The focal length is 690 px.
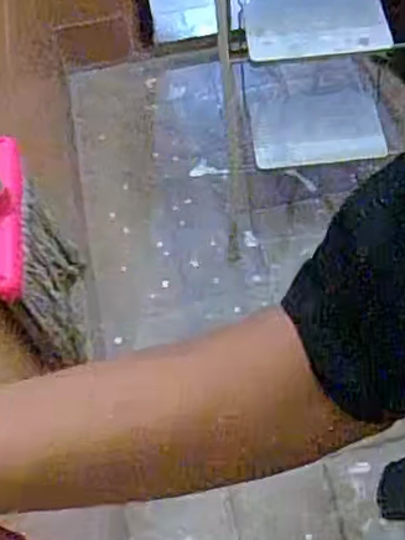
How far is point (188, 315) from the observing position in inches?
62.65

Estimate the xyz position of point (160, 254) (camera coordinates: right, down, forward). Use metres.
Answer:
(-0.098, -0.039, 1.645)

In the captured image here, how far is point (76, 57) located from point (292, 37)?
2.374 feet

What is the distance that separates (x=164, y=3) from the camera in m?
1.86

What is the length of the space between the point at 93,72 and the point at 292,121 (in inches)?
21.61

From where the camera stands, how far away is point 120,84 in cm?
183.3

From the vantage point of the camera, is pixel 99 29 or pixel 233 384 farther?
pixel 99 29

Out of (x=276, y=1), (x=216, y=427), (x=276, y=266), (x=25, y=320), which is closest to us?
(x=216, y=427)

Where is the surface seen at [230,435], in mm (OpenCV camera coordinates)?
(14, 78, 350)

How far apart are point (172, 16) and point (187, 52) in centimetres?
13.0

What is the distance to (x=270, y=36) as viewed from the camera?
1345 mm

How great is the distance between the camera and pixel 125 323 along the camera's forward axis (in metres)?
1.56

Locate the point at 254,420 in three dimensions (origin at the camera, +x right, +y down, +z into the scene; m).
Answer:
(0.026, 0.073, 0.356)

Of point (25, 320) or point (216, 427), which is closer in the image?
point (216, 427)

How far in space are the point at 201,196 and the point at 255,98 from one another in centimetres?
28.7

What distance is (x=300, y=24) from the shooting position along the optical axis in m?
1.35

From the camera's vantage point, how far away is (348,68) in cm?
166.5

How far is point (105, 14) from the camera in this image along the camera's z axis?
1767mm

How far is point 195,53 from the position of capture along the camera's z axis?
1.85 m

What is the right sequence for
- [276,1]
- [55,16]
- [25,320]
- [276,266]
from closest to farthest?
[25,320] < [276,1] < [276,266] < [55,16]

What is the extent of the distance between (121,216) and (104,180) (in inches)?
4.14

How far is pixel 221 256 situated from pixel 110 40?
2.249 feet

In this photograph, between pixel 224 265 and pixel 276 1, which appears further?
pixel 224 265
